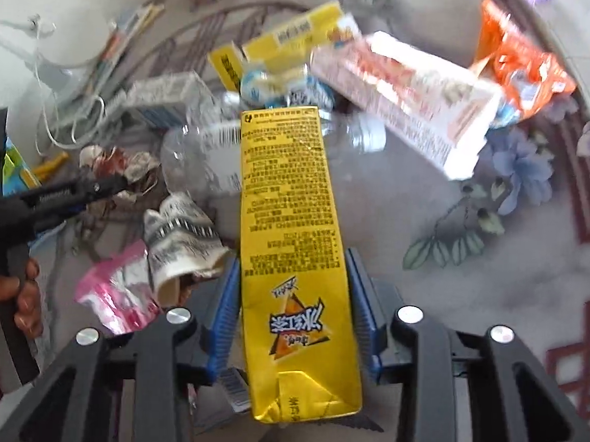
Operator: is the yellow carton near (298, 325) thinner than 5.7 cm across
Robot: yes
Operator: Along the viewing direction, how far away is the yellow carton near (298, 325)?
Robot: That's 9.1 cm.
